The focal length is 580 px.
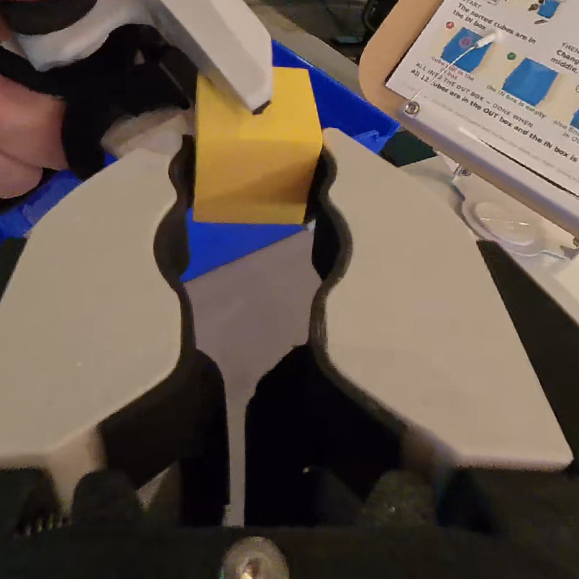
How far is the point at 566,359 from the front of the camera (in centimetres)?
8.0

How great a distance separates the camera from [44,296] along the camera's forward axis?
0.082 meters

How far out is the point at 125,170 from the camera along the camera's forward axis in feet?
0.348

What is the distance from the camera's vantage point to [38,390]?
72 mm

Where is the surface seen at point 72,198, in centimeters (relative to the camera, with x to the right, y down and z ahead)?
(-3.9, -1.7, 9.9)

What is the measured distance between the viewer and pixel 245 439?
338 mm

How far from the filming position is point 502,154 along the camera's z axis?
453mm

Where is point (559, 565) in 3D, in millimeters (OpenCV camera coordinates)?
(25, 25, 62)

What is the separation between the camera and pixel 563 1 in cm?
43.7

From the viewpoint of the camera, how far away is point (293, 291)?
43.2 cm

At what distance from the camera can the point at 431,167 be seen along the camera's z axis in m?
0.636

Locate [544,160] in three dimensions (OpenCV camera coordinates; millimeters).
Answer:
(192, -101, 441)
